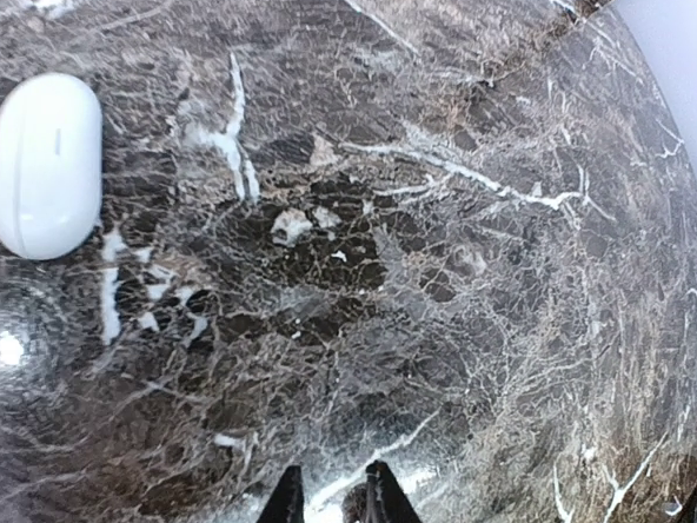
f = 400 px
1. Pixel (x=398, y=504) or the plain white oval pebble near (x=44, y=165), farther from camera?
plain white oval pebble near (x=44, y=165)
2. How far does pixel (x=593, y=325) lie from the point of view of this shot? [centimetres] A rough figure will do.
22
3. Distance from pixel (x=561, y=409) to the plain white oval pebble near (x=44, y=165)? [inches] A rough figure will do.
10
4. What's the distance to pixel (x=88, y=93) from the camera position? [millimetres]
113
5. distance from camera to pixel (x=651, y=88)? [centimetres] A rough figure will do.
42
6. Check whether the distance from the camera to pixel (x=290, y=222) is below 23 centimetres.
Yes
